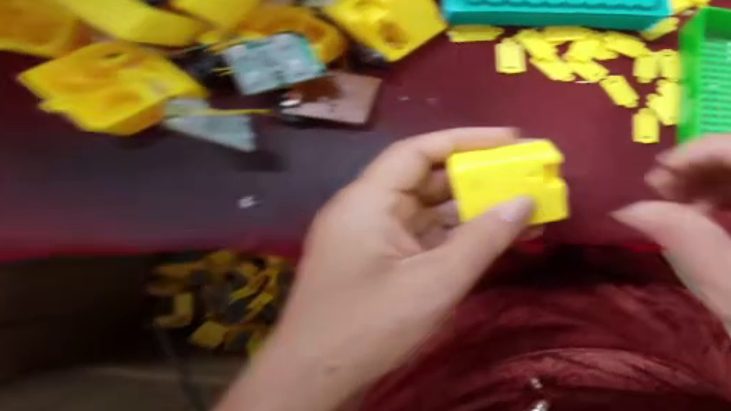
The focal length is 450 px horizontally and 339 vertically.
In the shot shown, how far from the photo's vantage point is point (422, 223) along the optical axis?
210 millimetres

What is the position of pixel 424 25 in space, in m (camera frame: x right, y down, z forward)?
(0.023, -0.127, 0.248)

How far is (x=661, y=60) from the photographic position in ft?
0.77

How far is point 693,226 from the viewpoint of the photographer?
116 millimetres

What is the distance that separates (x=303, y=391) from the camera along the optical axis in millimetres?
176

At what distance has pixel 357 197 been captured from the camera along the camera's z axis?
18.1 cm

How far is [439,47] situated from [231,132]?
0.12 meters

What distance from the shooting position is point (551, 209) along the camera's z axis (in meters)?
0.18

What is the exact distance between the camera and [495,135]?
0.19 metres

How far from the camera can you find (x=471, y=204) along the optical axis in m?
0.19

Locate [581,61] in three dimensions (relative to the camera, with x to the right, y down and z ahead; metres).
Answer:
(0.116, -0.114, 0.245)

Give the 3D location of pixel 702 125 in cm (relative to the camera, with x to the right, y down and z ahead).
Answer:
(18.9, -5.9, 22.1)

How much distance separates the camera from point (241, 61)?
255 mm
